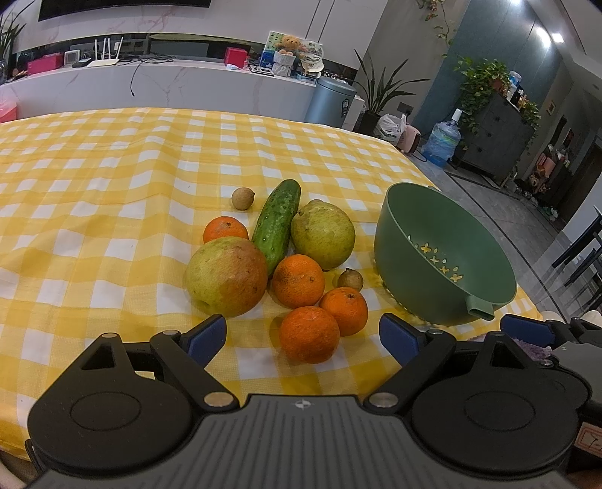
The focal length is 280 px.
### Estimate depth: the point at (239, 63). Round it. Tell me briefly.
Estimated at 145 centimeters.

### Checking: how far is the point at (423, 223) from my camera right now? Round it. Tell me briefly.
Roughly 38 centimeters from the viewpoint.

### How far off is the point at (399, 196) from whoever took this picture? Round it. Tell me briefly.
33 centimeters from the camera.

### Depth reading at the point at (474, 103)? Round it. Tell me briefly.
About 201 centimeters.

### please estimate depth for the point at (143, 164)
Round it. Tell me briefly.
Depth: 31 centimeters.

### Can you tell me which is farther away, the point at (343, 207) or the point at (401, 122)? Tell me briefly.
The point at (401, 122), I'd say.

